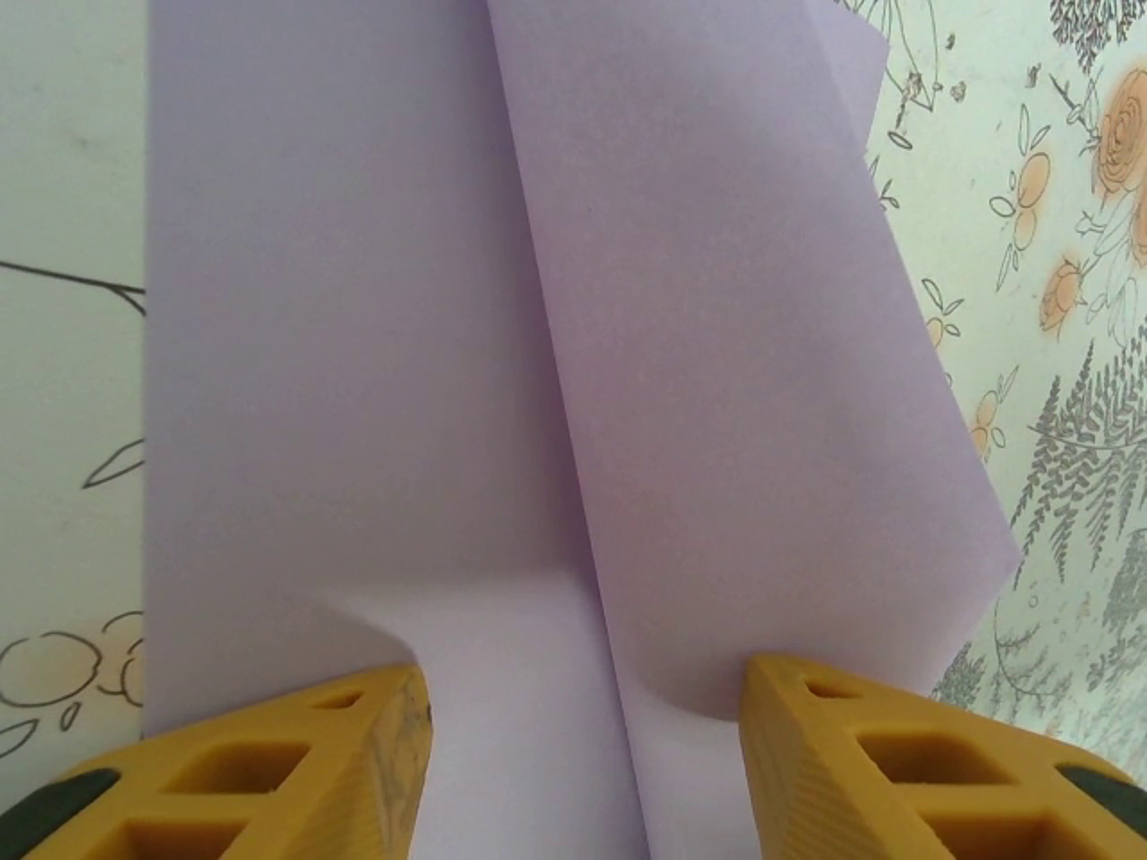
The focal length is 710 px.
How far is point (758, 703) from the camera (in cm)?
8.5
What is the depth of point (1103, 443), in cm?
22.4
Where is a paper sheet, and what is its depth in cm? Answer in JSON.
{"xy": [785, 493], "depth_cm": 8.7}
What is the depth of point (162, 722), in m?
0.075
